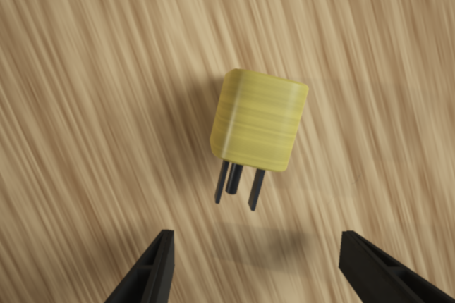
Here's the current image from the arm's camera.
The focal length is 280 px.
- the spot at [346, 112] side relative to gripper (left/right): right
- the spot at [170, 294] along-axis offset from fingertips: 11mm
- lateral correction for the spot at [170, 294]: left
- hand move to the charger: left: 6mm; up: 54mm; back: 22mm
